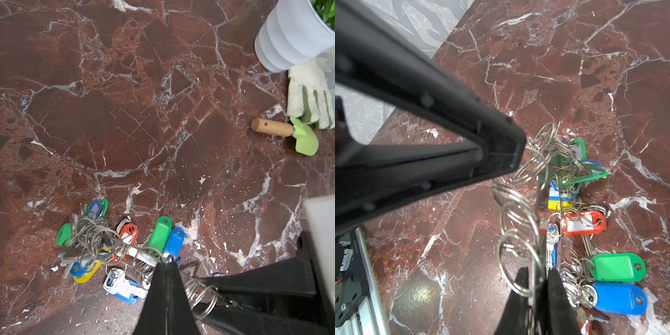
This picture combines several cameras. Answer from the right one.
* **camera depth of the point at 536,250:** 3 in
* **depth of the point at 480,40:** 18 in
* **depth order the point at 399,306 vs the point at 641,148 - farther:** The point at 399,306
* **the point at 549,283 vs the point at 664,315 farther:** The point at 664,315
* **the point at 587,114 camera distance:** 9 in
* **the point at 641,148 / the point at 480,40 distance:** 17 in
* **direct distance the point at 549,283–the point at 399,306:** 13 in
